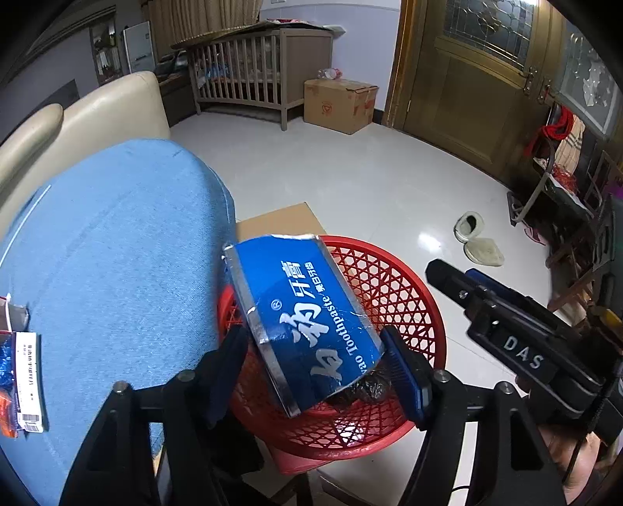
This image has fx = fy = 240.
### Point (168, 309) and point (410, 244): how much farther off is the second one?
About 2.8 feet.

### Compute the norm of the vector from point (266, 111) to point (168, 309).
I'd say 6.9 feet.

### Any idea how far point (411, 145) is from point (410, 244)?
3.6 feet or so.

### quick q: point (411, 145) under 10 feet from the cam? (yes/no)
yes

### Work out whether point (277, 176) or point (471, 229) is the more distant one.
Point (277, 176) is the more distant one.

